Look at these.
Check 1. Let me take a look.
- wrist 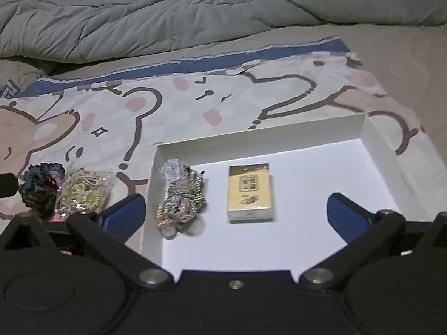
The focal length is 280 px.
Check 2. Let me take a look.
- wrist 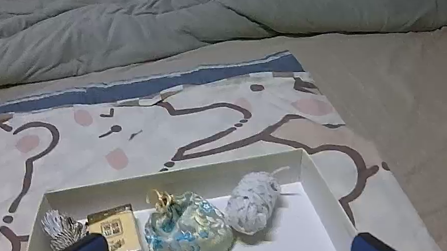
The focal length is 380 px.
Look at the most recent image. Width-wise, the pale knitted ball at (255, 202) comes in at 2 inches.
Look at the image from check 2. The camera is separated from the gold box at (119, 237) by 14 inches.
